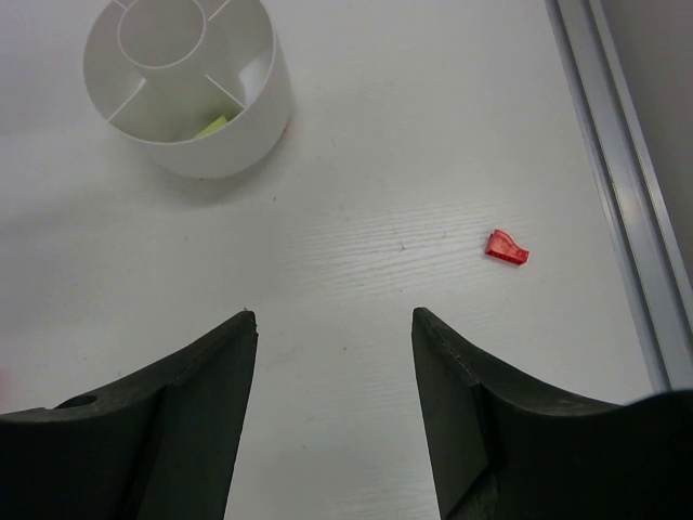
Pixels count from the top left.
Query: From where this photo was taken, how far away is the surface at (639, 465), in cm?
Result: 3.8
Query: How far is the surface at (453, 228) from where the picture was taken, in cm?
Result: 37.4
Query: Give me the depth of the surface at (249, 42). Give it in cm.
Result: 34.8
